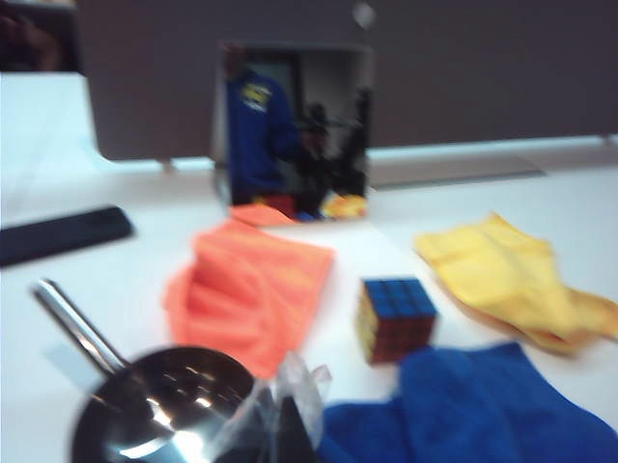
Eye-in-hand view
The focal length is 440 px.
What is the forward (approach-axis) distance from the jaw tips to the orange cloth at (243, 303)? (in inches) Round it. Answer in a sentence. Answer: I'd say 11 inches.
Which side would I find the orange cloth at (243, 303) on relative to my fingers, left or right? Tell me briefly. Answer: Left.
